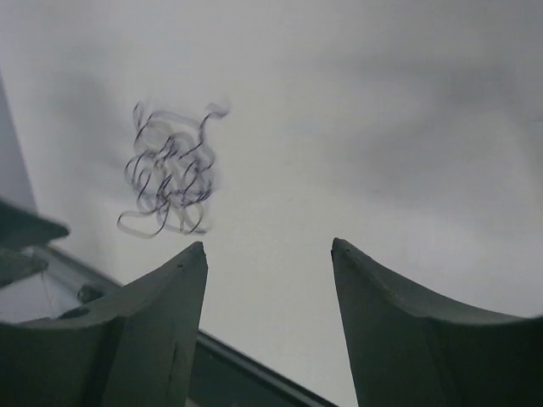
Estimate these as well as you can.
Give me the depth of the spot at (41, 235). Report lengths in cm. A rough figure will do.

36

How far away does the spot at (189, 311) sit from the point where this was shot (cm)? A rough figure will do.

12

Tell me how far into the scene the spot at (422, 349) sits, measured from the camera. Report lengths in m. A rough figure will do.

0.06

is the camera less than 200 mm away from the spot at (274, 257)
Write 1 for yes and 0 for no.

0

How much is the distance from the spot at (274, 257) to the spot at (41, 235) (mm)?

259

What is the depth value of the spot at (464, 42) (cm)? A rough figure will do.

20

